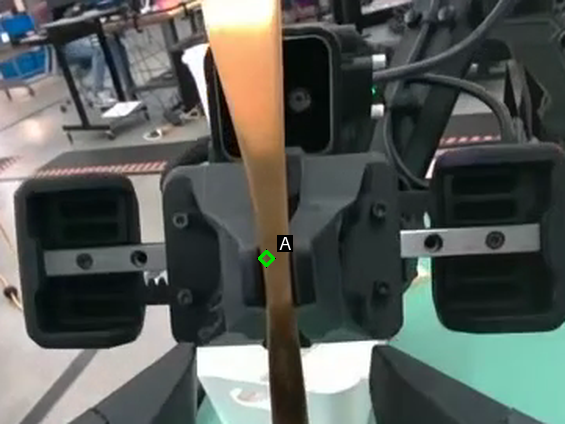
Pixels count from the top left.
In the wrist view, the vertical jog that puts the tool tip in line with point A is 25 millimeters up.
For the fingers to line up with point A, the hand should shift 5 millimeters to the left.
